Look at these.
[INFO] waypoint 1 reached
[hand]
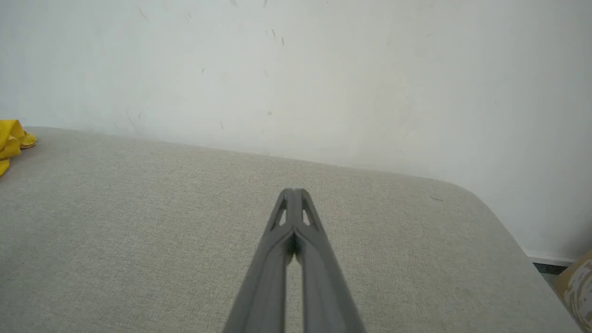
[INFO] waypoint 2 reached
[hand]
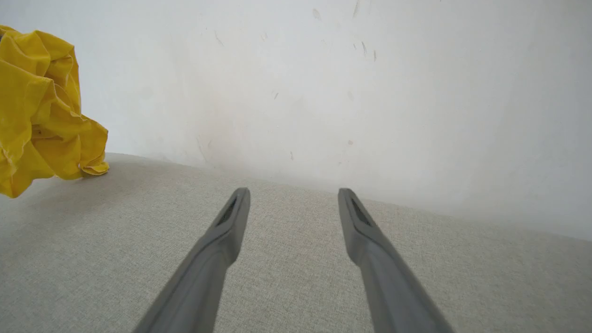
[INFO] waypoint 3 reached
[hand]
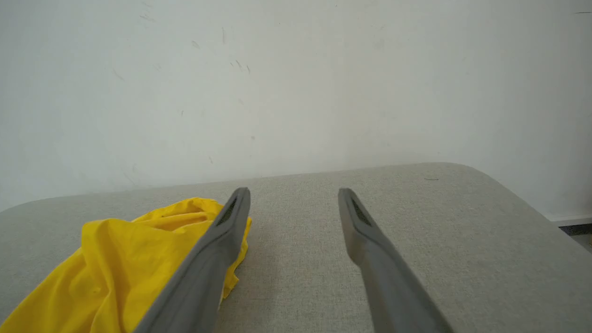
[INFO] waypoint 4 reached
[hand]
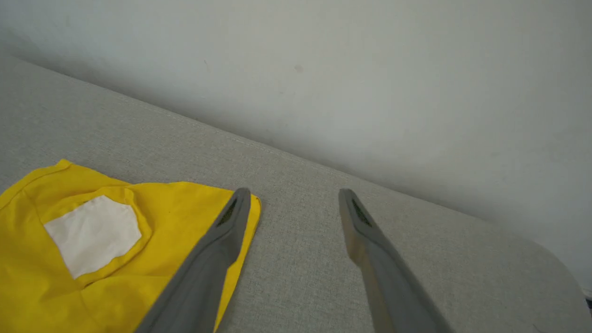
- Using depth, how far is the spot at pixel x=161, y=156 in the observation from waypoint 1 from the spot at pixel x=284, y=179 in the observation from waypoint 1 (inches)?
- 9.5 in.
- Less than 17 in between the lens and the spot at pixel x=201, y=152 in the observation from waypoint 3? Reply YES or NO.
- NO.
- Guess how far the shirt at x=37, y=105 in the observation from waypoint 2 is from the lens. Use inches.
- 11.5 in.
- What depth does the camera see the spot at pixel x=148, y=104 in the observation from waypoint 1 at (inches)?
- 23.8 in.
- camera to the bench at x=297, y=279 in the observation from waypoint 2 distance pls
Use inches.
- 8.2 in.
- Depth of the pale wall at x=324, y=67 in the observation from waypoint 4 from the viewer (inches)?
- 10.8 in.
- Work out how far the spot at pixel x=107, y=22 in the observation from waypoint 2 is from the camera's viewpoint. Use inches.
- 22.1 in.
